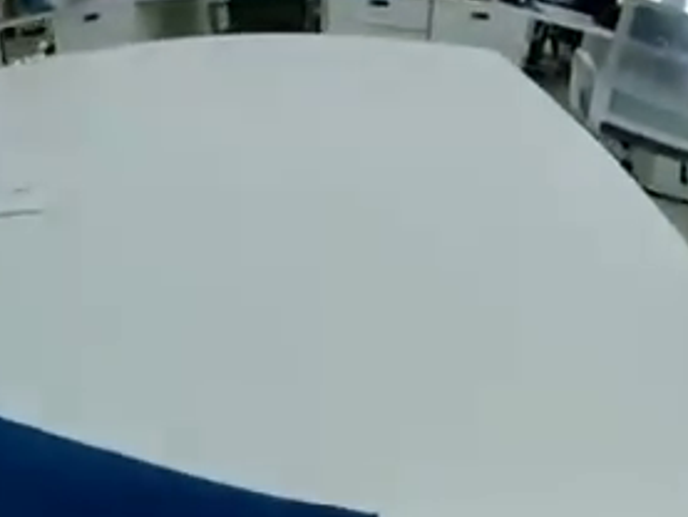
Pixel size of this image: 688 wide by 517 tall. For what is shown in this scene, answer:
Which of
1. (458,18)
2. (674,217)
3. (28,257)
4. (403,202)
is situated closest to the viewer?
(28,257)

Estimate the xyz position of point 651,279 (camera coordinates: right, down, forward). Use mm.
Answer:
(183, 2, 278)

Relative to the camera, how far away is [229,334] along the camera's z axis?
0.22 m

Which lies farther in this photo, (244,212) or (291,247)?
(244,212)

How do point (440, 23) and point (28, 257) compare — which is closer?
point (28, 257)

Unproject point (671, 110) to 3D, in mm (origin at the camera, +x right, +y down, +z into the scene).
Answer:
(1175, -611, 1607)

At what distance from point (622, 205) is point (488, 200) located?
11.8 cm

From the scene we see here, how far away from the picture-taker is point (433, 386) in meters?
0.20

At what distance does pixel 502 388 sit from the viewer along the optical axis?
0.20 m

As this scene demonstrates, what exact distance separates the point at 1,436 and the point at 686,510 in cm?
26.4

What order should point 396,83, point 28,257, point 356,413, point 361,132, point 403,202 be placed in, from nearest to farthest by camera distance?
point 356,413
point 28,257
point 403,202
point 361,132
point 396,83

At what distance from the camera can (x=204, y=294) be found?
0.783 feet

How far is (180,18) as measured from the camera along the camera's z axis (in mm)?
2438

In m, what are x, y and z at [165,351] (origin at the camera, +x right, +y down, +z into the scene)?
(-0.074, 0.037, 0.206)

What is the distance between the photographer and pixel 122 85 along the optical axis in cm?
57.1

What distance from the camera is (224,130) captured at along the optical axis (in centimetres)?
42.4

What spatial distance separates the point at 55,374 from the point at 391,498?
0.475ft

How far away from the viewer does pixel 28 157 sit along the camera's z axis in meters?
0.40

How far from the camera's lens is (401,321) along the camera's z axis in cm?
22.8

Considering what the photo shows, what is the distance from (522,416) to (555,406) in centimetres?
1.6

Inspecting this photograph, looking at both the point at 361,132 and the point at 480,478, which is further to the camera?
the point at 361,132

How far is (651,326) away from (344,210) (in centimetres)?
18.4

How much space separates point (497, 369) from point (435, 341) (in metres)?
0.03
